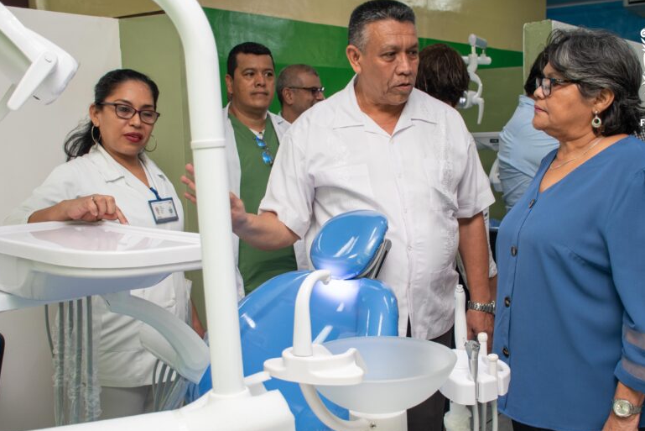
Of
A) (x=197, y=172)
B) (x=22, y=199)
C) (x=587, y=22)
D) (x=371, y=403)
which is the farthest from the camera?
(x=587, y=22)

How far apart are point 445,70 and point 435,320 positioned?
45.9 inches

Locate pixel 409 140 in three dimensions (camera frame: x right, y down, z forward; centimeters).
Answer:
(24, -20, 200)

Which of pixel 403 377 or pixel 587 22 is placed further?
pixel 587 22

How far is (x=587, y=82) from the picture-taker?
144 centimetres

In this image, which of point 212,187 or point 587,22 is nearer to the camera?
point 212,187

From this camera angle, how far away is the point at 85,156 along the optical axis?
2176 millimetres

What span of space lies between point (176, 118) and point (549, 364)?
1923mm

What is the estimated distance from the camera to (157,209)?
2.19 m

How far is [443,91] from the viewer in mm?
2803

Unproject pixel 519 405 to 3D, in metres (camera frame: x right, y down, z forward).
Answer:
(0.42, 0.40, 1.51)

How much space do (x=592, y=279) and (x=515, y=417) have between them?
346 mm

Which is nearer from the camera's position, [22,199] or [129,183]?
[129,183]

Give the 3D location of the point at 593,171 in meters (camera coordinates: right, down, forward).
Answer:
(0.53, -0.09, 1.40)

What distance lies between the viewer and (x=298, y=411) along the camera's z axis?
54.3 inches

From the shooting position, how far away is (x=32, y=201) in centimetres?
199

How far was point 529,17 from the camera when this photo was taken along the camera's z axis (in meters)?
6.36

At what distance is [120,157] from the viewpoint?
223 cm

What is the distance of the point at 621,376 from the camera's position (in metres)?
1.36

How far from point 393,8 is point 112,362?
1260 millimetres

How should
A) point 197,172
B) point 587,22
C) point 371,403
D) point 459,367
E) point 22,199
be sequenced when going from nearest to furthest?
point 197,172 < point 371,403 < point 459,367 < point 22,199 < point 587,22

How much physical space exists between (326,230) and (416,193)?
25.6 inches

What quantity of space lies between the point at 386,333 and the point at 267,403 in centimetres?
71
